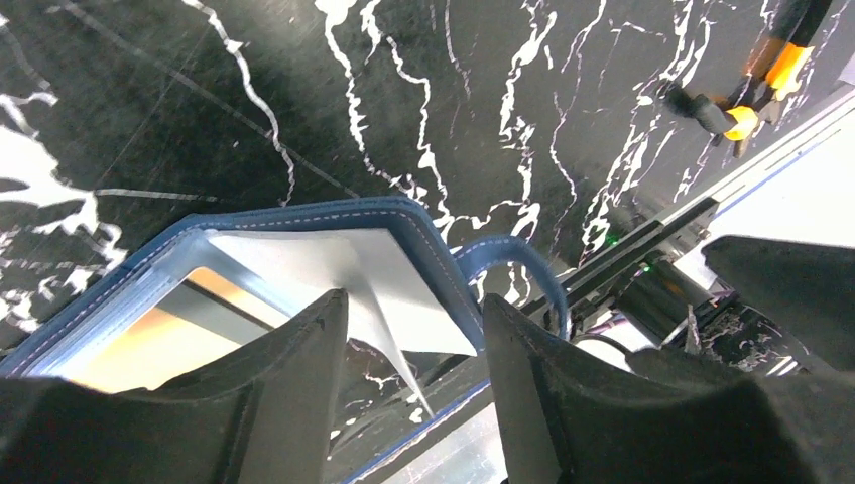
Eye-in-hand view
The gripper needs to line up with the blue closure strap; what side-to-side move does that take?
Options: left: 3 centimeters | right: 3 centimeters

right: 3 centimeters

What is the projected distance from the fingertips to the blue closure strap along the approach direction? Roughly is fine.

1 centimeter

